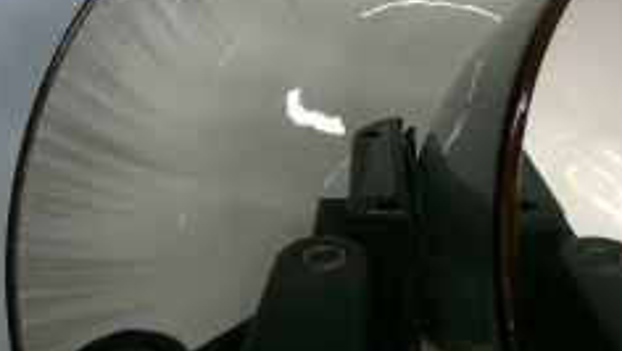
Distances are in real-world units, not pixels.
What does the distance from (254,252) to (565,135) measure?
0.090 meters

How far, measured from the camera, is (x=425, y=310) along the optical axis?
0.086 metres

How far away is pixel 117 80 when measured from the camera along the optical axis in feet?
0.348

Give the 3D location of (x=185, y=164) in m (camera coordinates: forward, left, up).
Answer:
(0.118, 0.025, 0.002)

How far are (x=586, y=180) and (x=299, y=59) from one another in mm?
87

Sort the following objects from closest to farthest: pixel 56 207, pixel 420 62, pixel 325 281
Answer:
pixel 325 281 → pixel 56 207 → pixel 420 62

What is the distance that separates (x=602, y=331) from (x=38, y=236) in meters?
0.083

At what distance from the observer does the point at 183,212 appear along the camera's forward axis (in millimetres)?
117

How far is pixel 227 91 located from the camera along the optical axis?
12.3cm

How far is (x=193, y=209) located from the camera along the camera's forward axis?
0.118 meters

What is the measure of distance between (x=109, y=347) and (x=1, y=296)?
63mm

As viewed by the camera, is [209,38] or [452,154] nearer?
[452,154]

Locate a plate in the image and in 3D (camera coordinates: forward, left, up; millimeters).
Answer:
(201, 112), at (120, 22, 13)

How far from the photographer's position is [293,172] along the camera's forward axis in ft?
0.421

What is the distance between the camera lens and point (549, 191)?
0.084 m

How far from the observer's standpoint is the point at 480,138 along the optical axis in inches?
3.19

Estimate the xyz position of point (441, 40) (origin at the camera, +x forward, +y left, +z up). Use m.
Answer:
(0.141, -0.033, 0.034)

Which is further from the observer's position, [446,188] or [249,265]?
[249,265]
